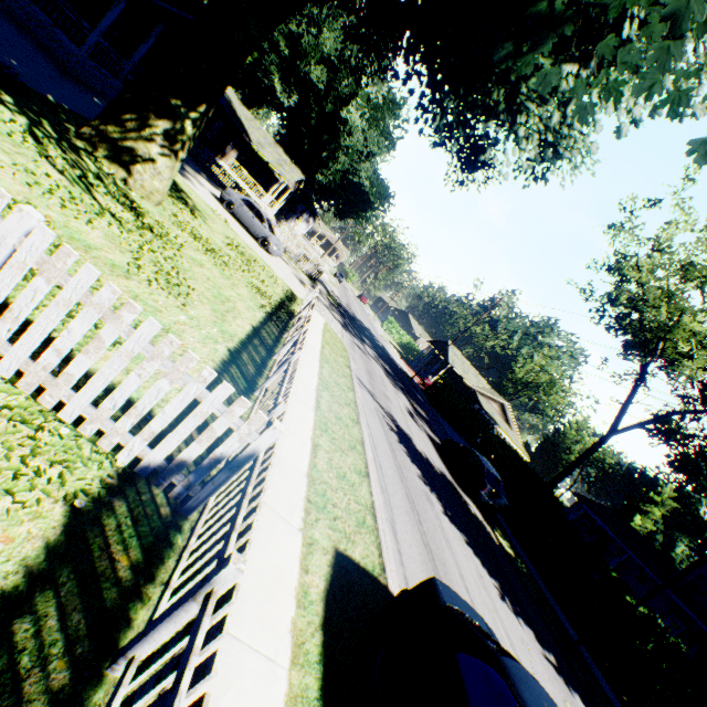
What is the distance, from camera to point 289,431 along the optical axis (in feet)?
23.4

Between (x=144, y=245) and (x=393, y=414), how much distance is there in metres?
12.5

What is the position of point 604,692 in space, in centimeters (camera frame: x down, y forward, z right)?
(1062, 1109, 788)

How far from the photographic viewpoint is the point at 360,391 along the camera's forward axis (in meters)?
15.2

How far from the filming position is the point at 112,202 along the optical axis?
8.70m

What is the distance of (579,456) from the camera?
75.7ft

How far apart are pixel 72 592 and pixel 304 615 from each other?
2424mm

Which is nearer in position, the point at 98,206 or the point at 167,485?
the point at 167,485

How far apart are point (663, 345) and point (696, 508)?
68.3 meters

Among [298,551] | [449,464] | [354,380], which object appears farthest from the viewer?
[449,464]

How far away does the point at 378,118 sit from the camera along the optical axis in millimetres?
41625

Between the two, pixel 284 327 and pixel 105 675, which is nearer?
pixel 105 675

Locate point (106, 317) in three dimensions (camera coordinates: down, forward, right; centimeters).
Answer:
(-34, 330, -231)

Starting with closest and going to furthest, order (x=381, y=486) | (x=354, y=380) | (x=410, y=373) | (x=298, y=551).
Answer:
1. (x=298, y=551)
2. (x=381, y=486)
3. (x=354, y=380)
4. (x=410, y=373)

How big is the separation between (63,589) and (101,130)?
12.4 metres

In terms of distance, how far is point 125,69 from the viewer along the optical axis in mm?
16719

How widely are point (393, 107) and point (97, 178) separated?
1613 inches

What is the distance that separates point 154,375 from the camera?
5.24 metres

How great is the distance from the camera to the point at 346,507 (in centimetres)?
666

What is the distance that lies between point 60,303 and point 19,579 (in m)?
2.19

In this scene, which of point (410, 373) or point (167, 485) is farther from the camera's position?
point (410, 373)

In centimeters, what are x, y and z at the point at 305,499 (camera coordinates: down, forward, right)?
(240, 580, -79)

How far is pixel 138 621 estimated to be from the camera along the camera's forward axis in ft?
9.41
